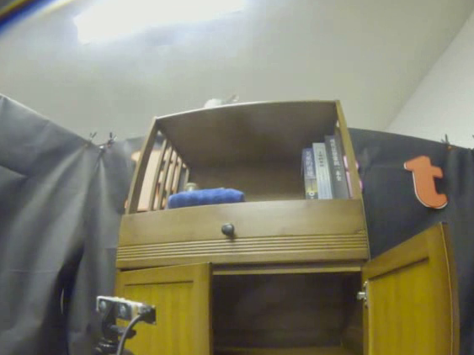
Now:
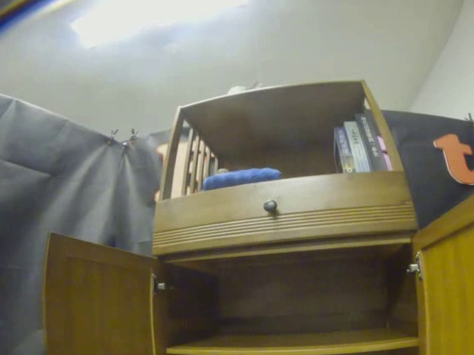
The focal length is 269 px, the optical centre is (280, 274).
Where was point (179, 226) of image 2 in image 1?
[142, 242]
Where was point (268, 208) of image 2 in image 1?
[226, 231]
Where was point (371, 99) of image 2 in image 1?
[343, 122]
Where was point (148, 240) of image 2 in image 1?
[114, 249]
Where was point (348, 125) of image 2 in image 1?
[317, 147]
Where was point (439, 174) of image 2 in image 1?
[406, 197]
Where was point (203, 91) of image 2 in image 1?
[186, 95]
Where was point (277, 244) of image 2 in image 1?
[233, 266]
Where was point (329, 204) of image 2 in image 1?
[285, 230]
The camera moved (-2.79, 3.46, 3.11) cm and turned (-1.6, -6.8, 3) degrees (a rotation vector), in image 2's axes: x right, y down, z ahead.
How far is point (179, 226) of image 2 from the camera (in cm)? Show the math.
Match in image 1: (142, 242)
Lens distortion: too large to triangulate
Estimated depth ≈ 52.7 cm
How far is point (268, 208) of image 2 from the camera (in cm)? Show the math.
Match in image 1: (226, 231)
Lens distortion: too large to triangulate
Estimated depth ≈ 49.3 cm
